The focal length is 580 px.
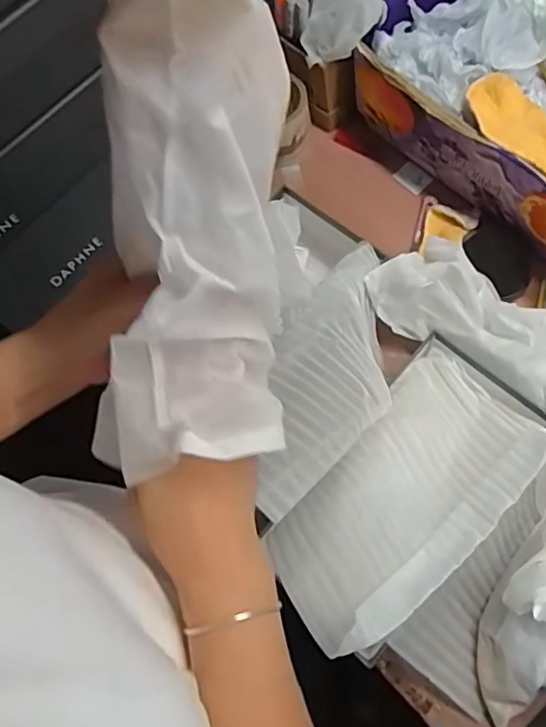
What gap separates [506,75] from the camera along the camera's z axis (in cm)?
59.7

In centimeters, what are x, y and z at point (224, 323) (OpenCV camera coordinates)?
(-2.2, -2.2, 31.3)

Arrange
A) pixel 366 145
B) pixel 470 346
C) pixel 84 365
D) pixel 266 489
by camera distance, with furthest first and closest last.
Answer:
pixel 366 145
pixel 470 346
pixel 266 489
pixel 84 365

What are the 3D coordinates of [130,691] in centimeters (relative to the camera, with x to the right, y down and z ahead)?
(-5.8, 14.2, 26.6)

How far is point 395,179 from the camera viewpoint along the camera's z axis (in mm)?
757

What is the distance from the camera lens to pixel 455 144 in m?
0.642

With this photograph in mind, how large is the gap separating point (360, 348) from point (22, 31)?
42.0 cm

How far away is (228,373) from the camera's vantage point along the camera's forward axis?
33.3cm

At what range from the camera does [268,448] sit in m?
0.350

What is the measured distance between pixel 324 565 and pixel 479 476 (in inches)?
6.50

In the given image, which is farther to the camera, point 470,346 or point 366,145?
point 366,145

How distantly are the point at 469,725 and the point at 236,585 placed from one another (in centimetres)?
38.0

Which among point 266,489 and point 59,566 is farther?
point 266,489

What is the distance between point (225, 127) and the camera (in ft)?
0.818

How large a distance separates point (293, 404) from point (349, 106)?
468 mm

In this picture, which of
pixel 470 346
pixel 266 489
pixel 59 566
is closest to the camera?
pixel 59 566

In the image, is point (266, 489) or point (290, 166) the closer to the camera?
point (266, 489)

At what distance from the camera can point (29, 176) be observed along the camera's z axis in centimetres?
65.1

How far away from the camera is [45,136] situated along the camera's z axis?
2.054ft

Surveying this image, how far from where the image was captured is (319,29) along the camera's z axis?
696mm

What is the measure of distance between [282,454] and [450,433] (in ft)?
0.620

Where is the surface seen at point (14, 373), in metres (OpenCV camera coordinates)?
(-0.162, 0.006, 0.406)

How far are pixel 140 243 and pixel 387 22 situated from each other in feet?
1.645
